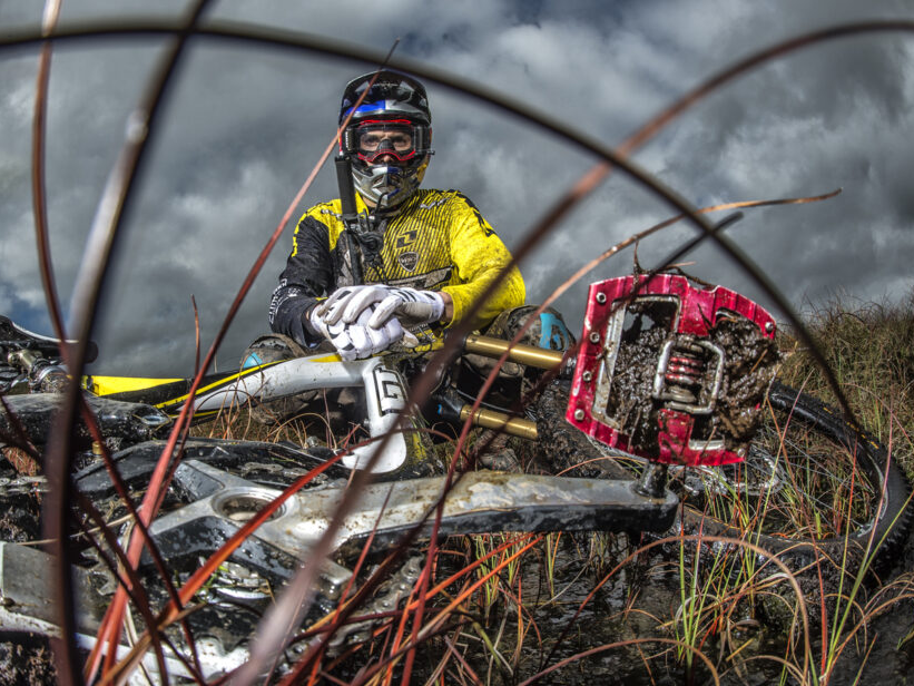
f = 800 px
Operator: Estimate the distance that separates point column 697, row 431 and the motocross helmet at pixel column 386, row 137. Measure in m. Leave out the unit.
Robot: 1.47
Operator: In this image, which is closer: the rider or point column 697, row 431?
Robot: point column 697, row 431
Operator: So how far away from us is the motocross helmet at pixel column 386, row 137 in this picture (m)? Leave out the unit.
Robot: 2.10
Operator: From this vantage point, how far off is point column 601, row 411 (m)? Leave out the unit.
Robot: 0.86
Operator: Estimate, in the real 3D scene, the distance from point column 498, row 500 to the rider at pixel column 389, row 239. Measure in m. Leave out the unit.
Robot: 1.56
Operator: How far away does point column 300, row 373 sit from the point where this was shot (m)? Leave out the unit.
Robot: 1.65
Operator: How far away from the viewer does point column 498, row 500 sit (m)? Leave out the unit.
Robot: 0.79
